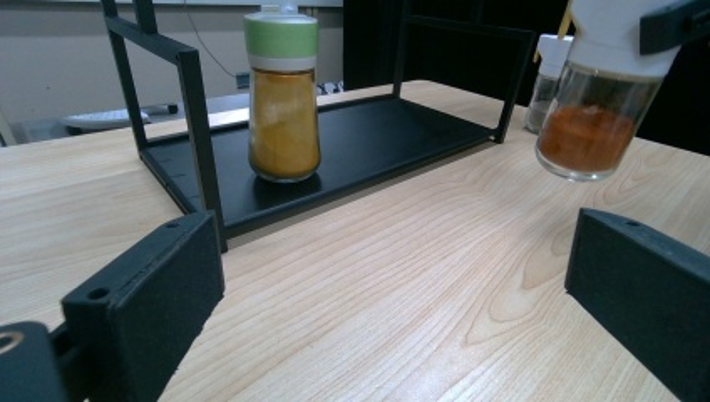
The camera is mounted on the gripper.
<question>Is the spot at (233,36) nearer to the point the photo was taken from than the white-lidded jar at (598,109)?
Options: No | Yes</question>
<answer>No</answer>
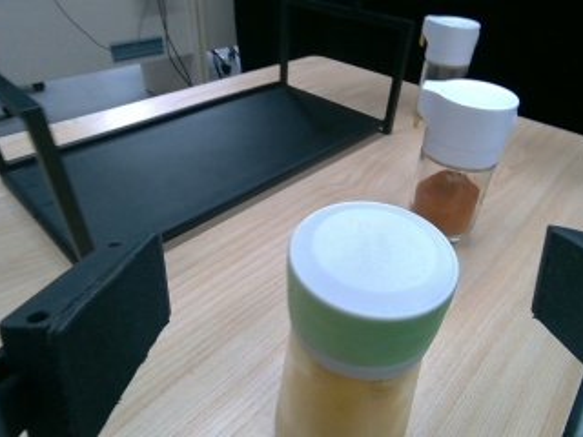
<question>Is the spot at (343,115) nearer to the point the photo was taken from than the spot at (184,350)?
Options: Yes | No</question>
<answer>No</answer>
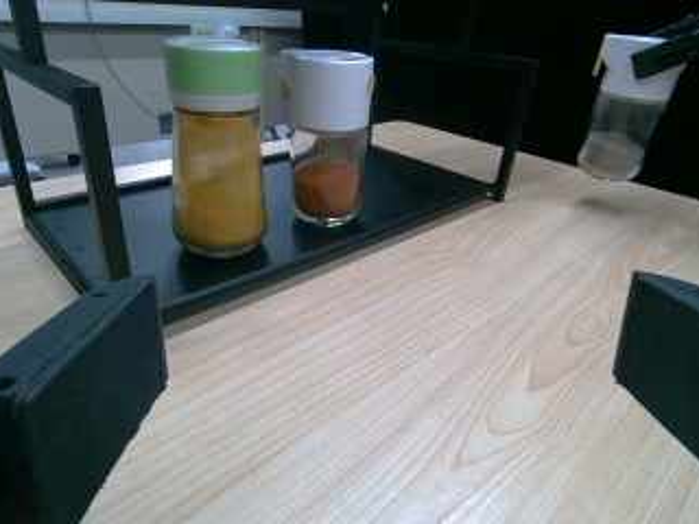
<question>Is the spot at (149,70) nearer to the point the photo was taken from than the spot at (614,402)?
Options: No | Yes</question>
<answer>No</answer>
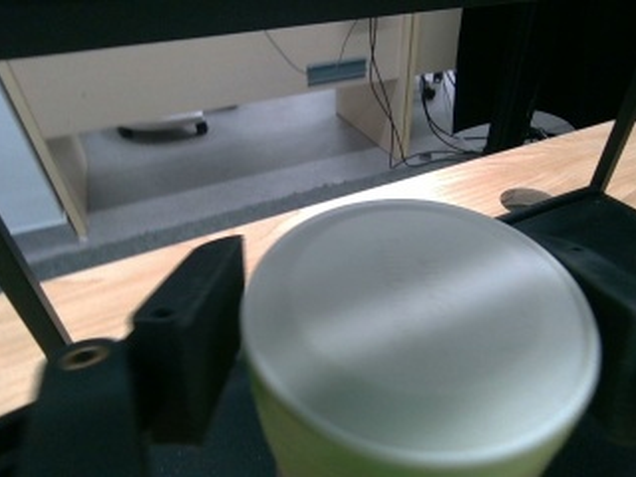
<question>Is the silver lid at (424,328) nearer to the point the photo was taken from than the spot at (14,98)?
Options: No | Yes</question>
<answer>Yes</answer>
